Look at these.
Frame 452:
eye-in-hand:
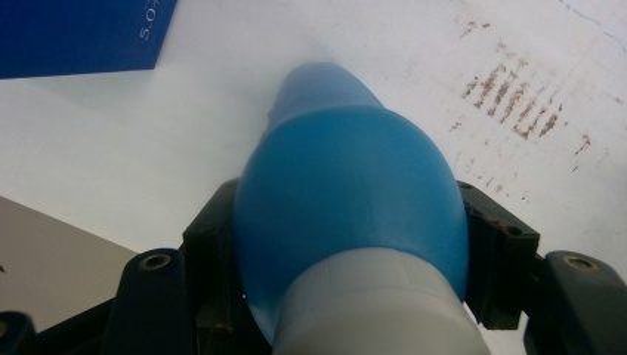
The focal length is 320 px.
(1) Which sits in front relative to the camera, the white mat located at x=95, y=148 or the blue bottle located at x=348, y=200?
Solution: the blue bottle
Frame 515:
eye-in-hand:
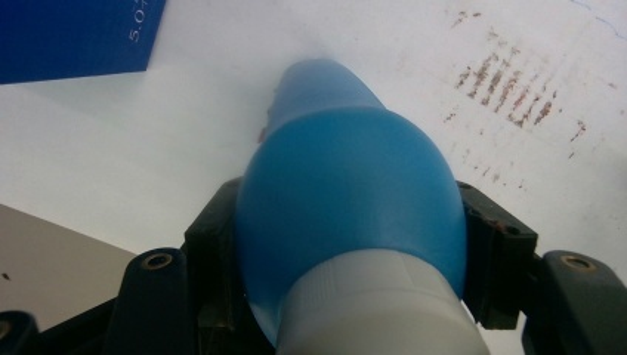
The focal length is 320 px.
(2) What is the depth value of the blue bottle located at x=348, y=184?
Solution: 67 millimetres
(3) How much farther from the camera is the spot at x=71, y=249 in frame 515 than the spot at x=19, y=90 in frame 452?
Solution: 47 millimetres
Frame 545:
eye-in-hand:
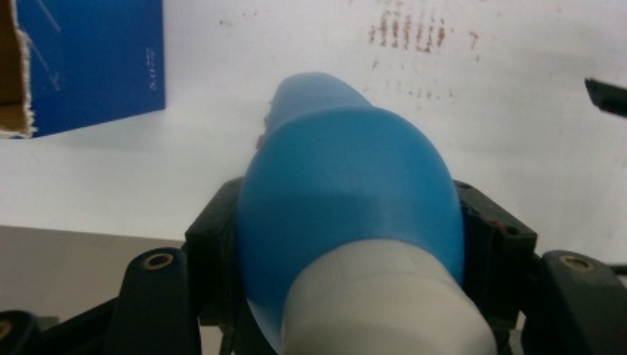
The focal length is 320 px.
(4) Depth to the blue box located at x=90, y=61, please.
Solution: 184 millimetres
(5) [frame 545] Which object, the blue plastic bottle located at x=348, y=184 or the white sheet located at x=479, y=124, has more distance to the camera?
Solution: the white sheet
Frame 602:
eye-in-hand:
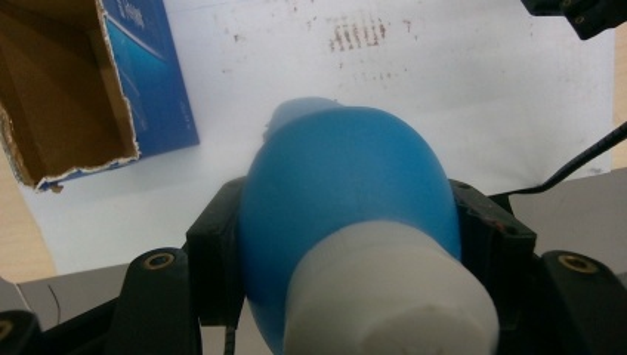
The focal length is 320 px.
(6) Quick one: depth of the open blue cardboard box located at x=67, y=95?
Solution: 315 millimetres
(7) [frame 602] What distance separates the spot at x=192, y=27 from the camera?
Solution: 385 millimetres
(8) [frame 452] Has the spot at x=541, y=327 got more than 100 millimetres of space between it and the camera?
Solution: no
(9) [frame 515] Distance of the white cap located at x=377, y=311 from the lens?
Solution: 49 millimetres
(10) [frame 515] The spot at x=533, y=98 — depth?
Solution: 222 millimetres
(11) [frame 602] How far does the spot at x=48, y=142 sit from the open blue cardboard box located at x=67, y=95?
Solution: 67 millimetres
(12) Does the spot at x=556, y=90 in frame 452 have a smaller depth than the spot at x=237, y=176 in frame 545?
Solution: yes
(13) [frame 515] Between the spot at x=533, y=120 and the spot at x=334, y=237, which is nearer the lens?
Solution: the spot at x=334, y=237
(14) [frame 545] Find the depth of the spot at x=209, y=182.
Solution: 328 millimetres
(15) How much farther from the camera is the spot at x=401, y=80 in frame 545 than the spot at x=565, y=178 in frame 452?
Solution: 73 millimetres
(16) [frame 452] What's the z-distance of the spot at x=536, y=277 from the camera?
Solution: 71 millimetres
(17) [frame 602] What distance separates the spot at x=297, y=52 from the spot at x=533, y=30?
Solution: 311 millimetres
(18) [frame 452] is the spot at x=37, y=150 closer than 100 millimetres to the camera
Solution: no
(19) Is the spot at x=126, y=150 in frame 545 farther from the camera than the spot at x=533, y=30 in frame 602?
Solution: no
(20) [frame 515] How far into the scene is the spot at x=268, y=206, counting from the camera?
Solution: 72 millimetres
